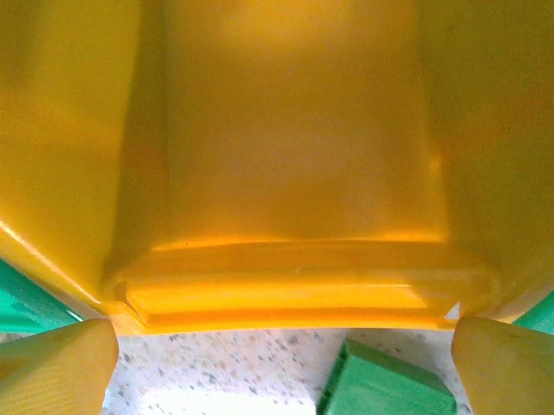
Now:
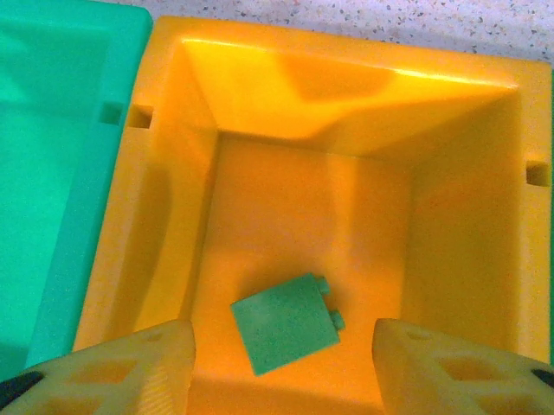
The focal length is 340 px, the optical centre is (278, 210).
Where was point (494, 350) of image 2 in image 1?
on the gripper
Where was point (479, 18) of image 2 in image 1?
out of view
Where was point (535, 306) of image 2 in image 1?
out of view
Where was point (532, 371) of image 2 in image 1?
on the gripper
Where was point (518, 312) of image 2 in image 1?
out of view
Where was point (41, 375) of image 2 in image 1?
on the gripper
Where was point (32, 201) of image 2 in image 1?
out of view
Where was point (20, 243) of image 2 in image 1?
out of view
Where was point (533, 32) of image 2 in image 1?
out of view
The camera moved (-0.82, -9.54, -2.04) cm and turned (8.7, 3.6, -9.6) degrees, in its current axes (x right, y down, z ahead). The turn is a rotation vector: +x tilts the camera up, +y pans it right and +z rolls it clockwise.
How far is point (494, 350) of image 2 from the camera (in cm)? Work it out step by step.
In image 1: it moves with the camera, so can't triangulate
Depth by eye ≈ 7.0 cm
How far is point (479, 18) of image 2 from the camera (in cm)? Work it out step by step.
In image 1: out of view, so can't triangulate
Depth by eye ≈ 18.7 cm
